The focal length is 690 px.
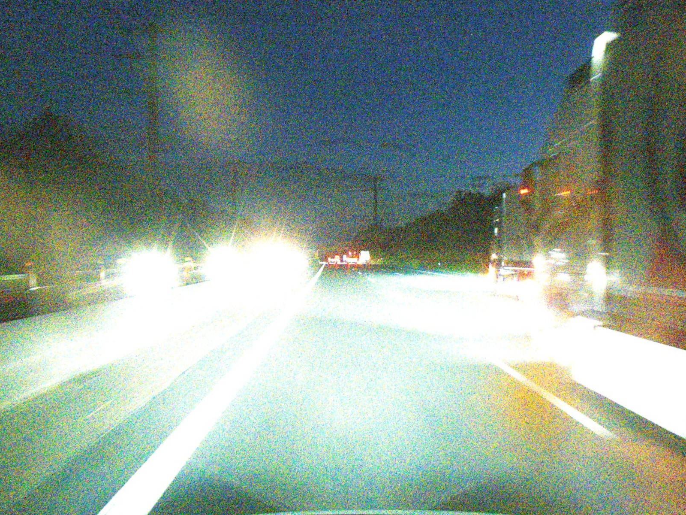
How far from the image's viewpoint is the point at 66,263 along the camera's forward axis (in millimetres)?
63844

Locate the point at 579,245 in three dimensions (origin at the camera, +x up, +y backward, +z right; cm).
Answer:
(13, -792, 272)

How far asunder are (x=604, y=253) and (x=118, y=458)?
507 centimetres

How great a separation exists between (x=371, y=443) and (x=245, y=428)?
3.79 feet

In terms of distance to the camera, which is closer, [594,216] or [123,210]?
[594,216]

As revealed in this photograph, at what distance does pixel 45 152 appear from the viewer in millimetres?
69237

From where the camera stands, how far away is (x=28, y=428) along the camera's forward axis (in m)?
6.11

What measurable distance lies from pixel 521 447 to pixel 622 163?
3007 mm

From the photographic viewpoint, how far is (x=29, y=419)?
21.2ft

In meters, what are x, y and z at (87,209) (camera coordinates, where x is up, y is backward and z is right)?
(4.69, -71.95, -26.46)

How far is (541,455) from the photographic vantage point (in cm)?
543

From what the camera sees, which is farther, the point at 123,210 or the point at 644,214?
the point at 123,210

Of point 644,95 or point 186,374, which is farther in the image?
point 186,374

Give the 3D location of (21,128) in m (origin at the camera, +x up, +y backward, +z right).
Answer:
(12.59, -71.50, -33.05)

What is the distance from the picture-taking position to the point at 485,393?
25.2 ft

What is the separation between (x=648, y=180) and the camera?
6.50m

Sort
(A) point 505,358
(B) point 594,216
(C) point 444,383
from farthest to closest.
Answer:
1. (A) point 505,358
2. (C) point 444,383
3. (B) point 594,216

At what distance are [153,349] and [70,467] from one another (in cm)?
620

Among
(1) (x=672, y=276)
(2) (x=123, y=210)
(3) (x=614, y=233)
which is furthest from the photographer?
(2) (x=123, y=210)

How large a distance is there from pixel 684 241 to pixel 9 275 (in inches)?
1881

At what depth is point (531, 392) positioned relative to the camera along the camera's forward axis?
25.5 ft

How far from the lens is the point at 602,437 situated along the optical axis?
5860 mm

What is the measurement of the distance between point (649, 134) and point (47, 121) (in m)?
73.8
